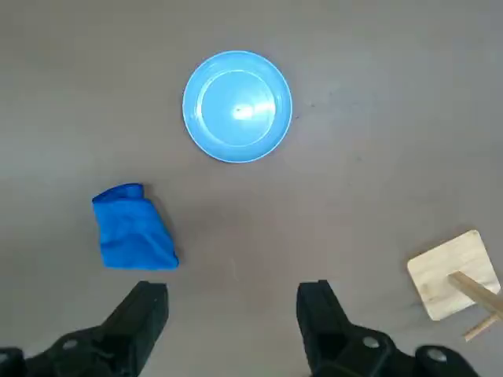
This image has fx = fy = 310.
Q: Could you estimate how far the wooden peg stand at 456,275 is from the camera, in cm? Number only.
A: 62.2
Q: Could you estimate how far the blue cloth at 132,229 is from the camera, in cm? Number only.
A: 57.8
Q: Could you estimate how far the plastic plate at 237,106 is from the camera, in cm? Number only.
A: 56.3
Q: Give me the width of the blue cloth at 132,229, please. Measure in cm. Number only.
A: 12.4
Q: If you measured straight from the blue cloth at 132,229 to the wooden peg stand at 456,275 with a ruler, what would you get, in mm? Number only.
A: 659
